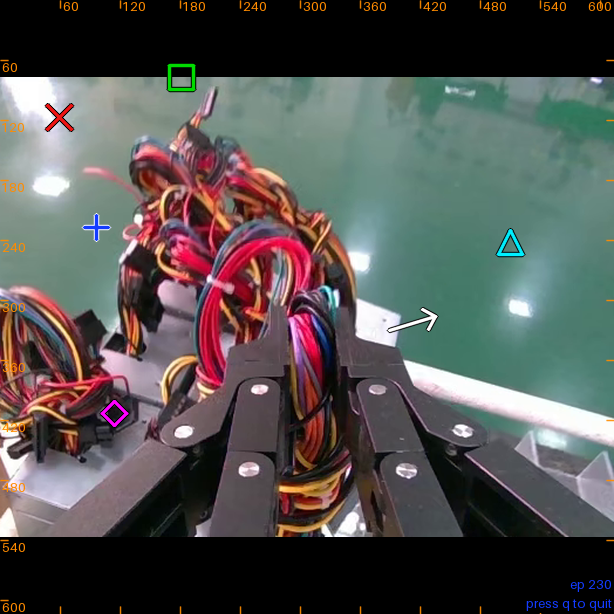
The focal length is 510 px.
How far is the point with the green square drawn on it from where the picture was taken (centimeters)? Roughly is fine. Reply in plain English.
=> 351 centimeters.
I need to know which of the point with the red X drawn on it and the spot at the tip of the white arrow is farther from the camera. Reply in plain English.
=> The point with the red X drawn on it is deeper.
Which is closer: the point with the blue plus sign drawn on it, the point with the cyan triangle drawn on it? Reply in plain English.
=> The point with the blue plus sign drawn on it is nearer the lens.
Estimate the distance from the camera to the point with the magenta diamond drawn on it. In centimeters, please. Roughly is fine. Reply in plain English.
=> About 28 centimeters from the camera.
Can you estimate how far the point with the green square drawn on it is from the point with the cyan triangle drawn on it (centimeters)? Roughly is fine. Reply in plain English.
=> I get 243 centimeters.
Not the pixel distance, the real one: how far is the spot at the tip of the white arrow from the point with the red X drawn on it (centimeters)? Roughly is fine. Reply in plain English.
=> Somewhere around 222 centimeters.
